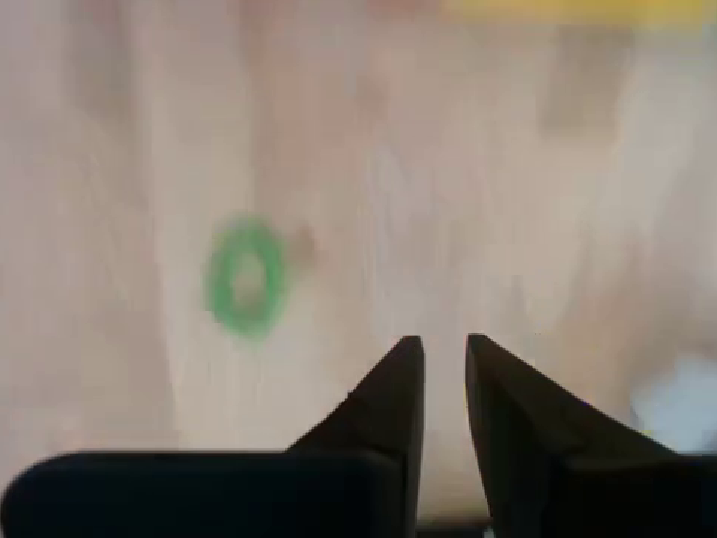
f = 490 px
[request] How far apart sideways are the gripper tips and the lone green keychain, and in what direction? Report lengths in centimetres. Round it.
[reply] 9 to the left
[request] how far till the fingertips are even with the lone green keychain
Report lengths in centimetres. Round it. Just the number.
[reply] 13
